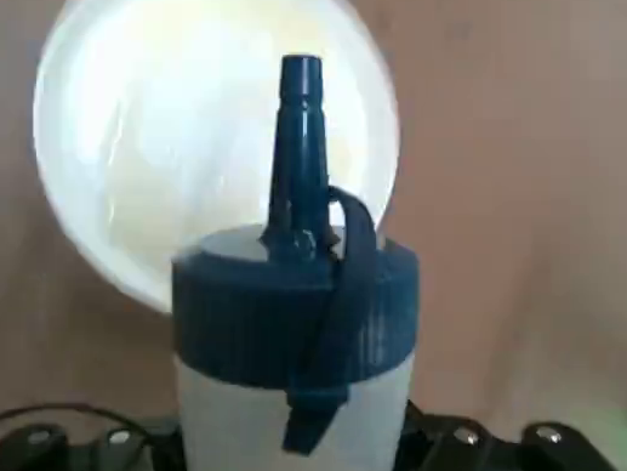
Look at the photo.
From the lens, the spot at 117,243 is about 22.2 centimeters away.
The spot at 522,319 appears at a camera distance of 37.7 centimeters.
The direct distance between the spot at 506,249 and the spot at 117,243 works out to 27.9 centimeters.
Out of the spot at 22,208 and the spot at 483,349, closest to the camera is the spot at 22,208.
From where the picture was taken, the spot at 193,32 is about 22.7 centimeters away.
